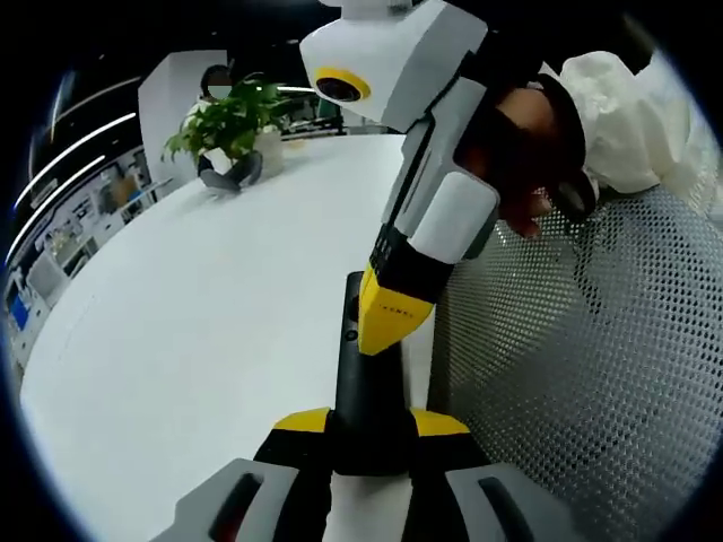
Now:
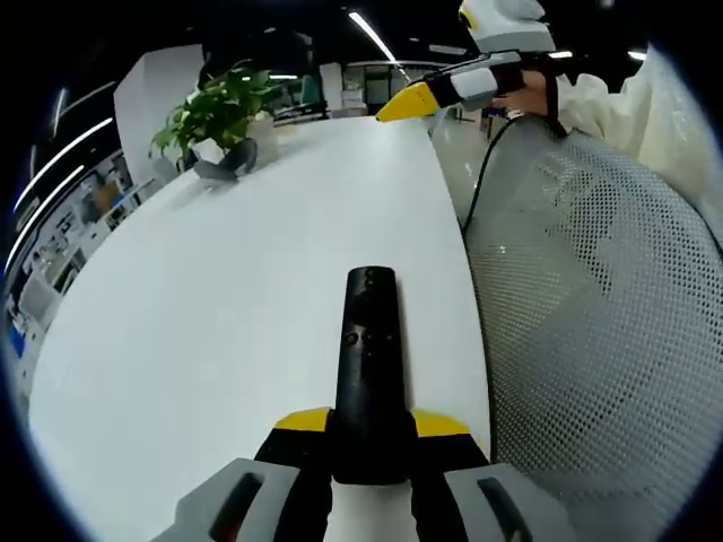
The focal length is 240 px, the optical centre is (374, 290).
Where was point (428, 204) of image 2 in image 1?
hidden
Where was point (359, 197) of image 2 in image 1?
[346, 215]
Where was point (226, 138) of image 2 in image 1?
[234, 149]
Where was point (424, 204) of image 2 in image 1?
hidden
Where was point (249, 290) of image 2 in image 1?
[223, 298]
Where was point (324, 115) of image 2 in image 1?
[341, 131]
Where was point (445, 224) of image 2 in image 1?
hidden
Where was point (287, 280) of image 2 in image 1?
[257, 292]
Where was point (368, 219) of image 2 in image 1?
[347, 238]
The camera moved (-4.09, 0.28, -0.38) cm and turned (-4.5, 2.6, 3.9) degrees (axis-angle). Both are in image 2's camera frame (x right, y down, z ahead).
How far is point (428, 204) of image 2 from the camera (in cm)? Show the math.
Match in image 1: hidden, so can't triangulate
Depth ≈ 28.4 cm
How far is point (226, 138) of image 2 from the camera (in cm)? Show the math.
Match in image 1: (234, 149)
Lens distortion: too large to triangulate
Depth ≈ 42.7 cm
